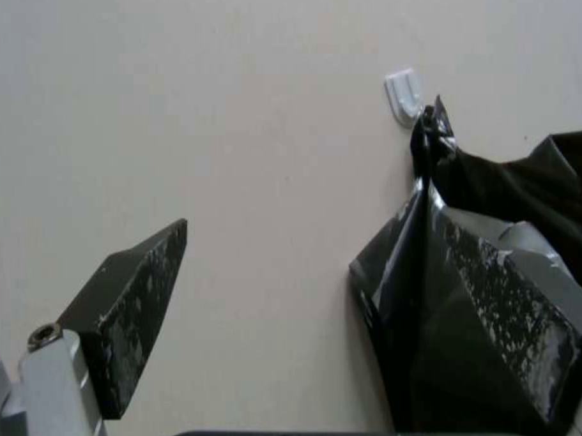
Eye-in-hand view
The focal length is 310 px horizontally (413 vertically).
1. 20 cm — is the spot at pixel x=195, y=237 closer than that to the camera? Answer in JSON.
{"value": false}
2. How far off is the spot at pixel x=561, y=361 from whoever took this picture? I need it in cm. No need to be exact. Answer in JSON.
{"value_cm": 7}
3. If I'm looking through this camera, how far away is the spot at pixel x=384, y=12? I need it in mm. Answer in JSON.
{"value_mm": 406}
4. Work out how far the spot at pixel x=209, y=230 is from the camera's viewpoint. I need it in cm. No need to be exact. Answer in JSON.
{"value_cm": 33}
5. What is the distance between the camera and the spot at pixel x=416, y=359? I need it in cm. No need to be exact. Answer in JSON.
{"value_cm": 29}
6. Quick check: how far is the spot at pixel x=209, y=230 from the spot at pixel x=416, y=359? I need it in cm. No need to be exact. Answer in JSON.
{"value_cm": 23}
